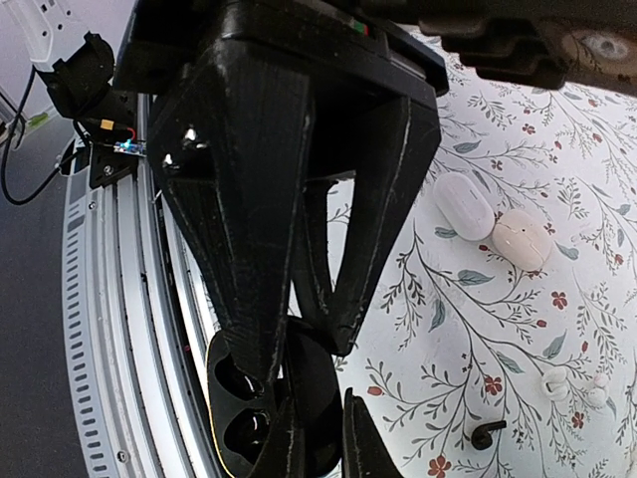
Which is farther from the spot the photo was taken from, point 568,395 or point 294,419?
Point 568,395

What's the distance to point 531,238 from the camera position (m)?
About 0.240 metres

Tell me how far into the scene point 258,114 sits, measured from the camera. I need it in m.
About 0.062 metres

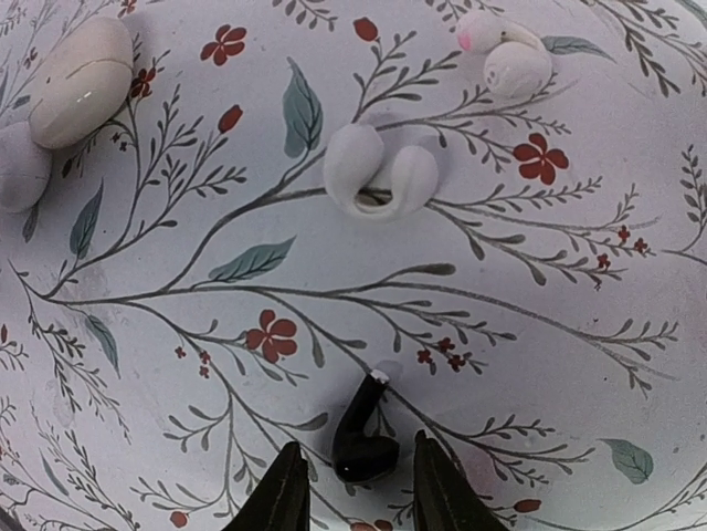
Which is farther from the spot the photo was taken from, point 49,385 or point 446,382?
Point 49,385

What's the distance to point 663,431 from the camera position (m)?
About 0.080 metres

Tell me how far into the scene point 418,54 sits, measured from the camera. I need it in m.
About 0.094 metres

